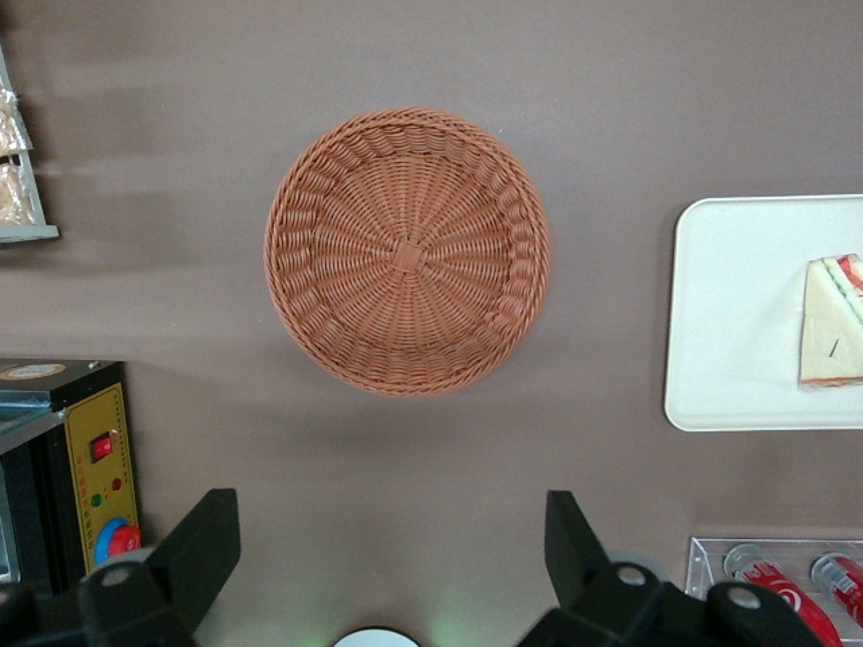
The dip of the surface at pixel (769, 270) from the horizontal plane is 0 degrees.
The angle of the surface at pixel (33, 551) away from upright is 90 degrees.
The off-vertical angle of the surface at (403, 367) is 40 degrees.
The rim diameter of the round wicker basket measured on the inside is 0.274 m.
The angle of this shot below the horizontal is 79 degrees.
